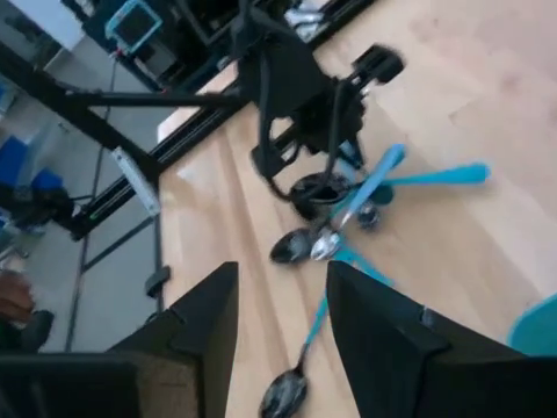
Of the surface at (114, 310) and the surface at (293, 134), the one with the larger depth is the surface at (114, 310).
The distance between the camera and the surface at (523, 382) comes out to 0.04 metres.
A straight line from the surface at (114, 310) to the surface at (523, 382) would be 2.46 metres long.
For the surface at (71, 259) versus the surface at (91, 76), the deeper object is the surface at (91, 76).
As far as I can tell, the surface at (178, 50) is 2.70 metres from the camera.
